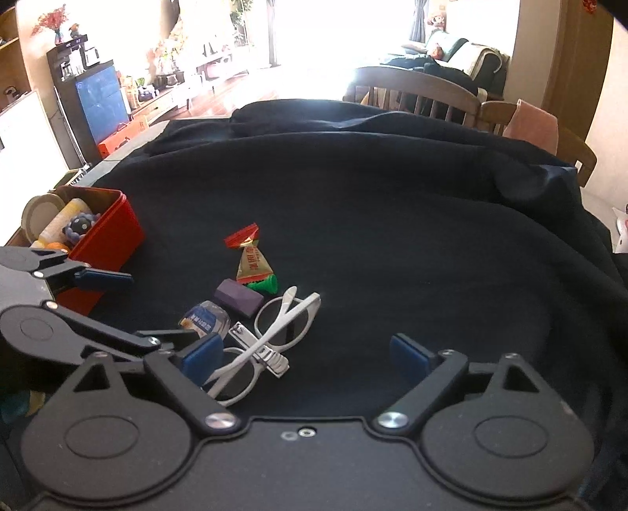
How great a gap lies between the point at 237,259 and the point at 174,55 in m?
3.385

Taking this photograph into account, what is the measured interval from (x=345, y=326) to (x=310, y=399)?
66 mm

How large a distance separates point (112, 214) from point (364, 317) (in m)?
0.262

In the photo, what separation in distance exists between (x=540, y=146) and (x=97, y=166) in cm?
116.4

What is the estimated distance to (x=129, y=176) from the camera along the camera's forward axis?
1.173ft

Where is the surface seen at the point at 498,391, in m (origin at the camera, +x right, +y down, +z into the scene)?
(0.050, 0.032, 0.060)

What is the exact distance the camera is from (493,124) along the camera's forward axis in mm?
672

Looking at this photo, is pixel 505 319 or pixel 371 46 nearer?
pixel 505 319

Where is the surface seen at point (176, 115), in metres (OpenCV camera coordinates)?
(-1.384, -1.615, 2.550)

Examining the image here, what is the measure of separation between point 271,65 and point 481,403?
196.77 inches

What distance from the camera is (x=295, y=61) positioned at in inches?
147.22

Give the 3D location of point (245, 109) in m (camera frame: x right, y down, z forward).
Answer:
(-0.104, -0.269, 0.432)

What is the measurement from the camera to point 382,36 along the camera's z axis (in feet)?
10.643

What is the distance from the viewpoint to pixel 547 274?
0.229 meters

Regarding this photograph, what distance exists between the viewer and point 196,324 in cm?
21.3

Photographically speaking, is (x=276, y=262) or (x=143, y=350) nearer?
(x=143, y=350)

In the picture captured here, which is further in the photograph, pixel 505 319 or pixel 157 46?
pixel 157 46

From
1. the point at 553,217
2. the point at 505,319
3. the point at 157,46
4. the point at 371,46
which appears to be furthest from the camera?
the point at 371,46

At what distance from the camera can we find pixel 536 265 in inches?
9.44

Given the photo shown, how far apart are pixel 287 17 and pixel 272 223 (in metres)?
4.724

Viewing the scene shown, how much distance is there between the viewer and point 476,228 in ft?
0.931

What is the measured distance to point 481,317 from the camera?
22.3 cm

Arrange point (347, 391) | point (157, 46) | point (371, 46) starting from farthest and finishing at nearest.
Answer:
point (371, 46) → point (157, 46) → point (347, 391)
